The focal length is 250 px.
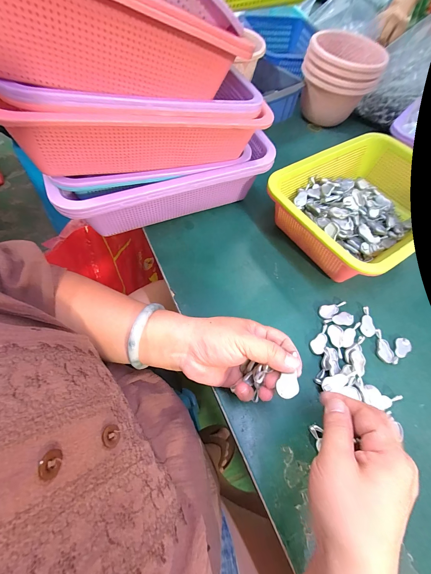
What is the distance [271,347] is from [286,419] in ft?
0.342

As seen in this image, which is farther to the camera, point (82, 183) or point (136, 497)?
point (82, 183)

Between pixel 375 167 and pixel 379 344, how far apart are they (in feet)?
1.080

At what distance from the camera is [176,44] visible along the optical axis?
0.215 m

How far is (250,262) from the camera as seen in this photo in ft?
1.218

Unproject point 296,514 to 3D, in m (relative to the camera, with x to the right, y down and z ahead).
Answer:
(0.074, 0.208, 0.228)

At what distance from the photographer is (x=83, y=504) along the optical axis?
12.8cm

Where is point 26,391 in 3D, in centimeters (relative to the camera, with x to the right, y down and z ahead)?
(-10.1, 5.6, 13.3)

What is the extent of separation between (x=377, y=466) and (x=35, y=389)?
217mm

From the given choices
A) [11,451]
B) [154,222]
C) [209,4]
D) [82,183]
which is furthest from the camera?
[154,222]

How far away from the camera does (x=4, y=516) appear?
0.105 metres

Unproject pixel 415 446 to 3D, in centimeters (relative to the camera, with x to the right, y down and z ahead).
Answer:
(20.9, 16.7, 26.0)

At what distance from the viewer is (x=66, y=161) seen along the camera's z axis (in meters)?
0.259

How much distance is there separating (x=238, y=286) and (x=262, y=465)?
0.673 ft

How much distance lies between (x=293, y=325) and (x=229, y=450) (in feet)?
1.887

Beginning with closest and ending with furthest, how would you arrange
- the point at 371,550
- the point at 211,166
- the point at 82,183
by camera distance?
1. the point at 371,550
2. the point at 82,183
3. the point at 211,166

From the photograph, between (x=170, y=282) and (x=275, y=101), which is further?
(x=275, y=101)

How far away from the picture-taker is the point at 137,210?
1.065ft

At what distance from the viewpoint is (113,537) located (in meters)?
0.126

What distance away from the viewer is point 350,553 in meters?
0.141

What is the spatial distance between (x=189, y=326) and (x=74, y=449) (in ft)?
0.413

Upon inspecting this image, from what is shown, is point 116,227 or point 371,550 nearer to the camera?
point 371,550

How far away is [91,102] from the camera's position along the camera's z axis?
21.9 centimetres
